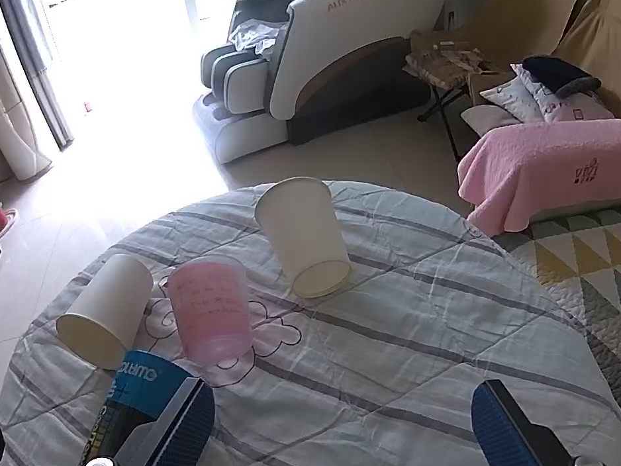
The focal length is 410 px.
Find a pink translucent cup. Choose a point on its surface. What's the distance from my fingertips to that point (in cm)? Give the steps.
Where the fingertips would meet: pixel (344, 392), depth: about 12.9 cm
Pink translucent cup: pixel (211, 307), depth: about 29.5 cm
Forward = object depth - fingertip depth = 29.5 - 12.9 = 16.6 cm
Right of the fingertips: about -9.8 cm
Down from the fingertips: about -1.6 cm
Total distance = sqrt(forward^2 + right^2 + down^2) = sqrt(16.6^2 + (-9.8)^2 + (-1.6)^2) = 19.3 cm
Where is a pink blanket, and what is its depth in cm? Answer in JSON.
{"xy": [567, 168], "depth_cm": 75.7}
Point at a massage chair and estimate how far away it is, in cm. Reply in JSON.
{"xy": [335, 46], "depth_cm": 147.1}
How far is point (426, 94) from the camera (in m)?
1.95
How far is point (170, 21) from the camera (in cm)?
218.4
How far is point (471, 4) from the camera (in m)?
1.85
